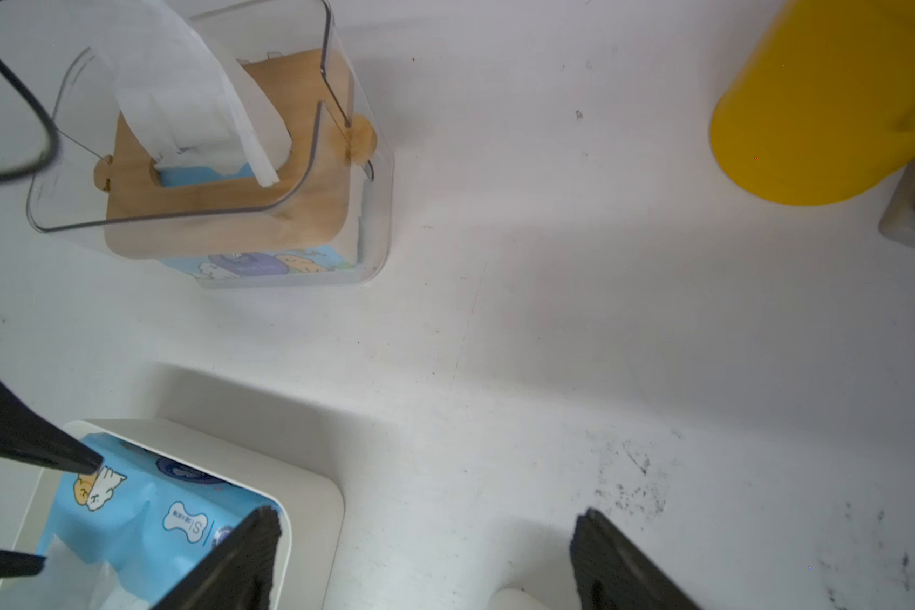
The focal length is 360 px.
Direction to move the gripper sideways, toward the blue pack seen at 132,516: left.
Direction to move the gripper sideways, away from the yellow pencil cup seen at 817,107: left.
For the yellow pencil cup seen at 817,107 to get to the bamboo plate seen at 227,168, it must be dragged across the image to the left.
